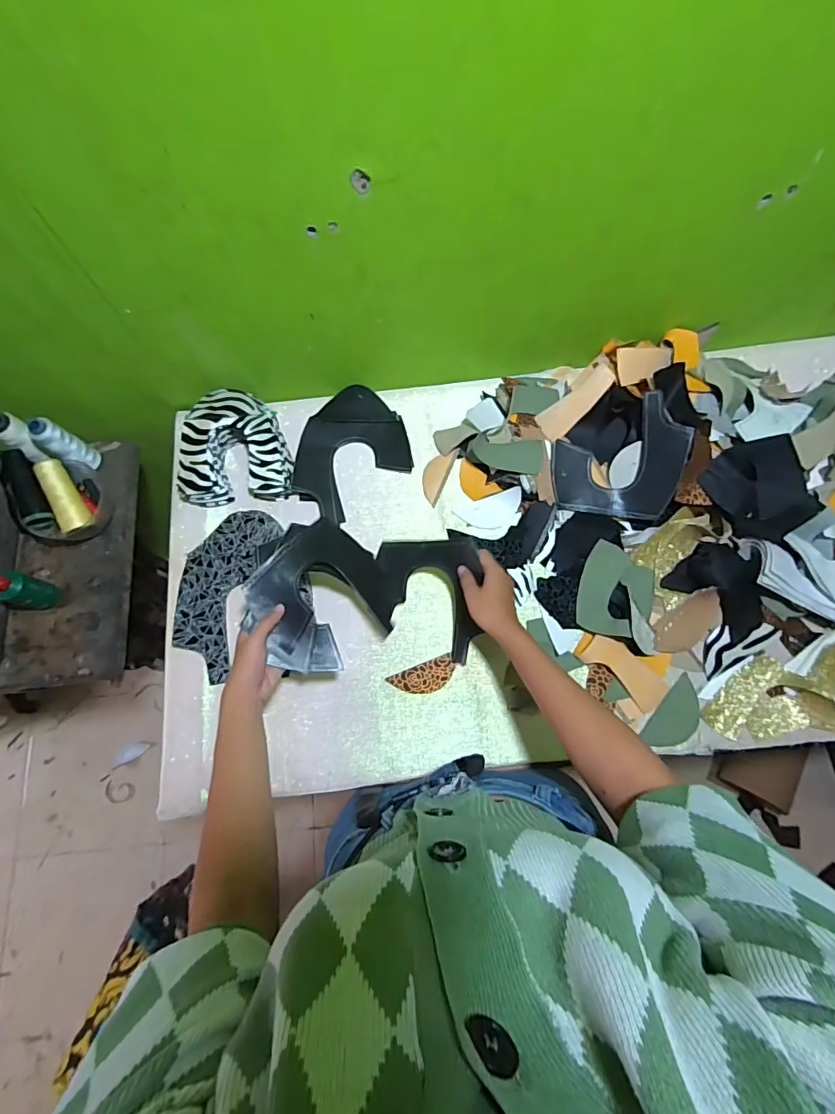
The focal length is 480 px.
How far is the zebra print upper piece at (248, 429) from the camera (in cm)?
75.4
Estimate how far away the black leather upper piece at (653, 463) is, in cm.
69.5
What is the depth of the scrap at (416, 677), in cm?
68.1
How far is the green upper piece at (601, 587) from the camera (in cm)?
68.2
